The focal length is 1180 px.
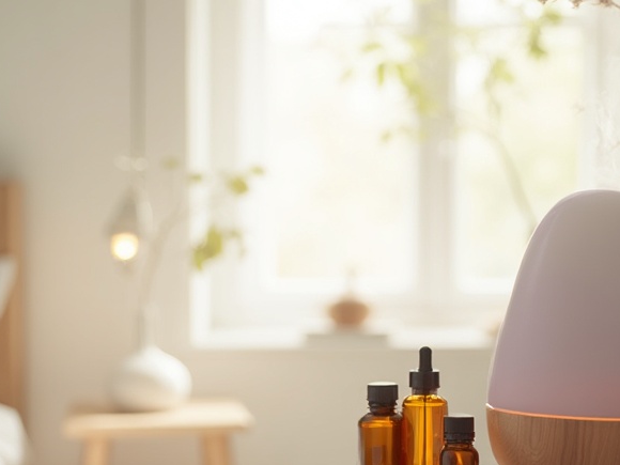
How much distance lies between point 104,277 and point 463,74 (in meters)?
1.09

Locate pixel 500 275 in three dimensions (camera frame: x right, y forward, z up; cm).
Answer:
(52, 320, -12)

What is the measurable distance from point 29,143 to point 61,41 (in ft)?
0.84

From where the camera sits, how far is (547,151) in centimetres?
318

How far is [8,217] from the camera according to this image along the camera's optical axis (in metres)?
2.70

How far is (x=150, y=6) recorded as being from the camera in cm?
279

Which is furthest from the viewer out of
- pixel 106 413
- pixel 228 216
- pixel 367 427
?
pixel 228 216

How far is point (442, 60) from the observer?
3.11 meters

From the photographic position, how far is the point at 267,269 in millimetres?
3186

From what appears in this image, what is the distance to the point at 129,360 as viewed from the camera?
2.51m

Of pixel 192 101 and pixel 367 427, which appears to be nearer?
pixel 367 427

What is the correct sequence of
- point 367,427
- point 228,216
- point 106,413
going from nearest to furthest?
point 367,427, point 106,413, point 228,216

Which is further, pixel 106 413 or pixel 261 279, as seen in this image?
pixel 261 279

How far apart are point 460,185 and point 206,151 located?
679mm

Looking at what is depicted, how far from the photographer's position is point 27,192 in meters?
2.80

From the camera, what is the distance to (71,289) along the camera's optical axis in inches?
110

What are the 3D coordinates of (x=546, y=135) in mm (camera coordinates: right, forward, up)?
(636, 3179, 261)

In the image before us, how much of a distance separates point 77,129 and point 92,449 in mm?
802

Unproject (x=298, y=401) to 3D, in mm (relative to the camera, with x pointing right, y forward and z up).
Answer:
(-26, 2789, -398)

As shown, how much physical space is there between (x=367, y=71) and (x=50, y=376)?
1.14 meters

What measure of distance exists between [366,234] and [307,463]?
705mm

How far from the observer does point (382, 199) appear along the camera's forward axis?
3206mm

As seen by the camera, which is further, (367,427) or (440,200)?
(440,200)
